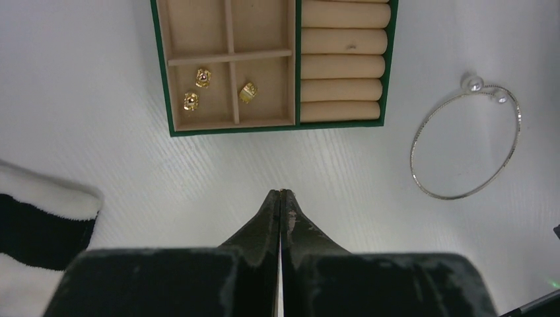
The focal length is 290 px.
Between pixel (496,240) and pixel (390,50), the one that comes first in depth is pixel (390,50).
The distance from the camera to pixel (212,109) is 0.21 meters.
Comparing pixel (216,22) and pixel (222,142), the more distant object is pixel (222,142).
Pixel (252,71) appears at a camera distance of 0.20 meters.
The distance from the camera to pixel (72,224) is 0.21 meters.
